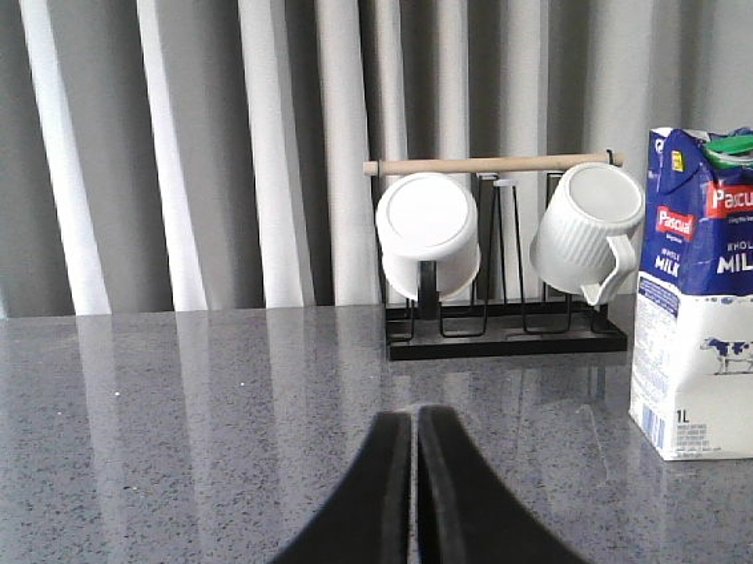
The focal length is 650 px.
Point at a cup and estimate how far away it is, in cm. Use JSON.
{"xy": [580, 252], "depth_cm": 55.7}
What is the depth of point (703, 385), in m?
0.393
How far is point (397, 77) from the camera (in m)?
0.698
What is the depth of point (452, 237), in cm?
53.0
